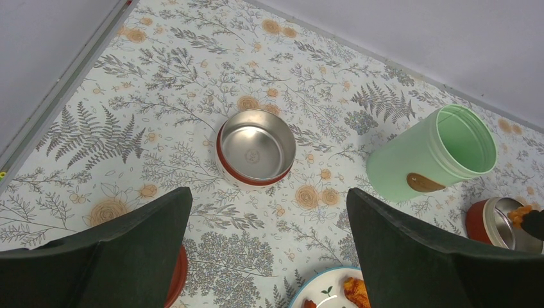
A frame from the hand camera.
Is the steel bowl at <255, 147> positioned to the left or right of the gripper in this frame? Left.
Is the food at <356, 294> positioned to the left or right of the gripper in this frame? Right.
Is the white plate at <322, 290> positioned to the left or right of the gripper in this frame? Right.
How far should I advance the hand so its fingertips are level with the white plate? Around 21 mm.
